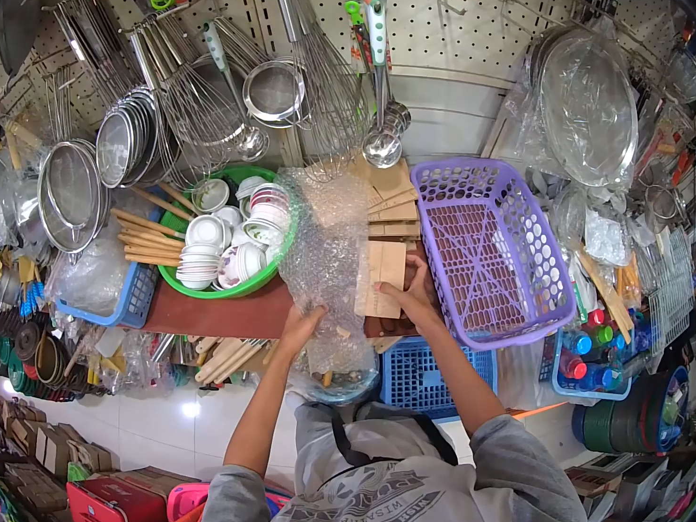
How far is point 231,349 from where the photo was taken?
3.076ft

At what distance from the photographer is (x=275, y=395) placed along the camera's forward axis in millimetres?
430

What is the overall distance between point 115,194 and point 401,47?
0.800 metres

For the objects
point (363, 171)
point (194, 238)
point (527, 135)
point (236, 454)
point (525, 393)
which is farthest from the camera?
point (525, 393)

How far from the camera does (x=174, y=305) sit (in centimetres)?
64.5

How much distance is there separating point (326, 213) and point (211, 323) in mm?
386

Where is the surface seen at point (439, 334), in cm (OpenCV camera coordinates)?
(15.3, 12.1, 45.5)

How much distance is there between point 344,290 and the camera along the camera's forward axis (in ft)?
1.697

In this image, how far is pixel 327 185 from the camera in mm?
561

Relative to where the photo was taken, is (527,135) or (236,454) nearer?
(236,454)

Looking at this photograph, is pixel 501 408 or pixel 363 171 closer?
pixel 501 408

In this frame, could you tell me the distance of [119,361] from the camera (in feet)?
2.684

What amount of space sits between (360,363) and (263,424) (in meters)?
0.571

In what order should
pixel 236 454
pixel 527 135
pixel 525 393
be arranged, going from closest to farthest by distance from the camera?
pixel 236 454 → pixel 527 135 → pixel 525 393

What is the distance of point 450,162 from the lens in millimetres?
683

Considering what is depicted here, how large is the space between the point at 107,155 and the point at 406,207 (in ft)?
1.891

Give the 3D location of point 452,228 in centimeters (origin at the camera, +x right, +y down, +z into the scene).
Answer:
(27.9, -8.6, 73.8)

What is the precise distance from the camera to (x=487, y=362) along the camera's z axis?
94.0cm

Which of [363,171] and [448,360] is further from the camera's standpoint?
[363,171]

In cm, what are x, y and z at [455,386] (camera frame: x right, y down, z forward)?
(18.0, 20.5, 42.6)

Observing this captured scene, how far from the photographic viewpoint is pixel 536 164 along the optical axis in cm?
42.0

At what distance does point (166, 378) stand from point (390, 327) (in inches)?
35.70

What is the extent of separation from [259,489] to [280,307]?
39.5 cm
